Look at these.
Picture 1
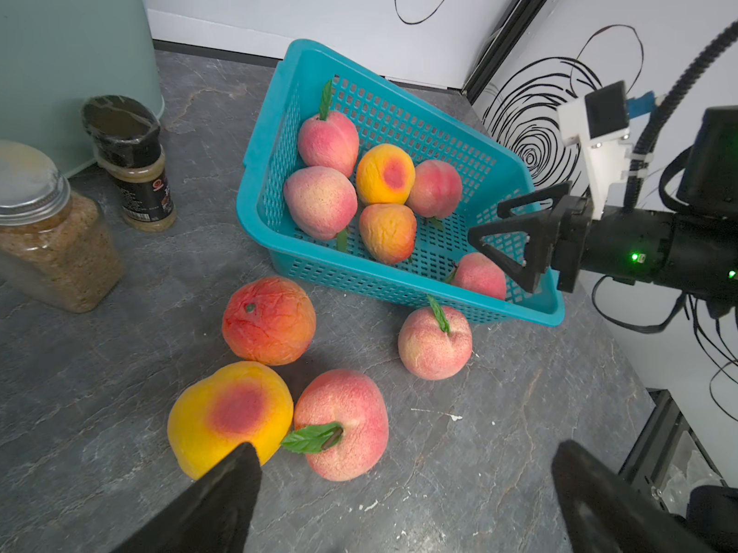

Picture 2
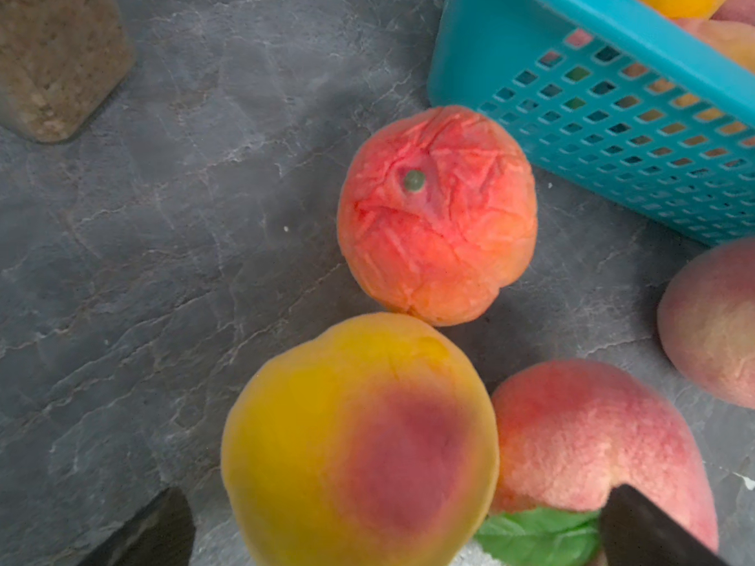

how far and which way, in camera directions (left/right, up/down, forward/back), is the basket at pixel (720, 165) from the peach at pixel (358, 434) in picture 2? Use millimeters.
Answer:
right: 131 millimetres, up: 71 millimetres, forward: 65 millimetres
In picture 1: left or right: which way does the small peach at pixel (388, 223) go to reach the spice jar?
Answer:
left
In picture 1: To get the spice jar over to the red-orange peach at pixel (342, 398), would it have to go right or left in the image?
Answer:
right
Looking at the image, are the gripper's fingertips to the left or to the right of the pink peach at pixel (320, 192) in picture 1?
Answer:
right
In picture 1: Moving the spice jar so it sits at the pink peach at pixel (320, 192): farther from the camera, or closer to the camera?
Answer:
farther
